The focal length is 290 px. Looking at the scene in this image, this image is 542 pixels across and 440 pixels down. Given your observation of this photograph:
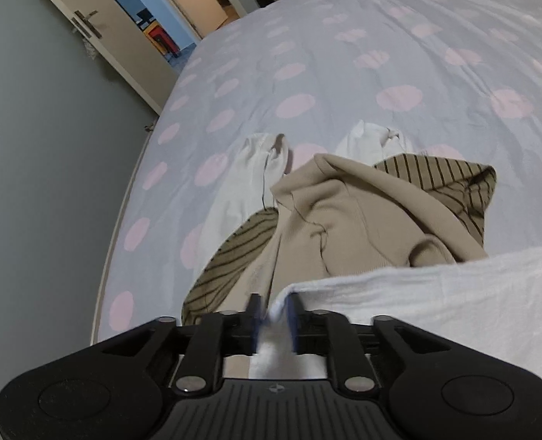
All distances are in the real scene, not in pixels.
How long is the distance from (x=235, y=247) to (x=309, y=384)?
24.3 cm

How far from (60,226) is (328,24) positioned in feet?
4.141

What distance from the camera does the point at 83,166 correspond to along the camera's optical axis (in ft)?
3.904

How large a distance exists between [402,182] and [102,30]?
1.820 m

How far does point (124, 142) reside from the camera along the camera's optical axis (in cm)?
148.0

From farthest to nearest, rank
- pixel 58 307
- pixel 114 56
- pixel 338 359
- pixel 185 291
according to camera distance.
pixel 114 56 → pixel 58 307 → pixel 185 291 → pixel 338 359

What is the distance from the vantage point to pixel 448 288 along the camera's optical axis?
156 mm

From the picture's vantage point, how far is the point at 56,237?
0.991 meters

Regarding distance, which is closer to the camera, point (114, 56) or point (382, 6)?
point (382, 6)

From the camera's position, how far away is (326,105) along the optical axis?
43.7cm

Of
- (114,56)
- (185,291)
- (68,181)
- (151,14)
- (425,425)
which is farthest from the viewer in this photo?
(151,14)

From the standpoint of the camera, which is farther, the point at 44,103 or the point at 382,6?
the point at 44,103

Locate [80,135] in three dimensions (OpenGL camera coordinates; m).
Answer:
(-0.955, 0.432, -1.179)

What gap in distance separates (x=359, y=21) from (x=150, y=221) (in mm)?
660

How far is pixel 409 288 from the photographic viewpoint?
16.2 cm

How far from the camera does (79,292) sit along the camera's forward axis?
1052 mm

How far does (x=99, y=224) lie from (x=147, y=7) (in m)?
2.566

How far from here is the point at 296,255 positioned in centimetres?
24.0

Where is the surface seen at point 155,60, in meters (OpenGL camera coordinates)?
(-0.839, 1.166, -1.755)

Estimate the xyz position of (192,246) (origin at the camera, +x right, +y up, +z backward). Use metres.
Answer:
(-0.113, -0.038, -0.407)

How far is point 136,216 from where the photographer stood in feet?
1.743

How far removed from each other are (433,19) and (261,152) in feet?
1.759
